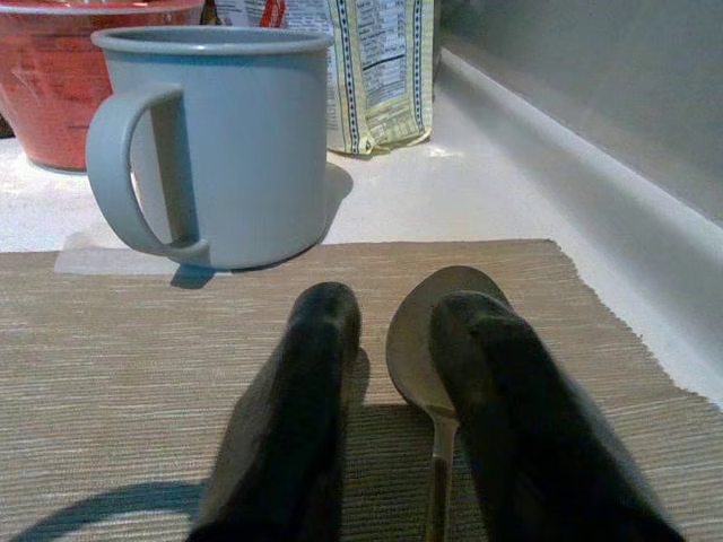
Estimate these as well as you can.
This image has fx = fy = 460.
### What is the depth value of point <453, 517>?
The depth is 10.2 centimetres.

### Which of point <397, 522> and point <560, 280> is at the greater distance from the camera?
point <560, 280>

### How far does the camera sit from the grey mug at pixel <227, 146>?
Approximately 14.9 centimetres.

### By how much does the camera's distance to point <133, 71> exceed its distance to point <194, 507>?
I'd say 3.6 centimetres.

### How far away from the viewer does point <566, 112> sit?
Around 23.9 centimetres.

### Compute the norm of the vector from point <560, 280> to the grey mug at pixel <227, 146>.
Looks like 13.4 centimetres.

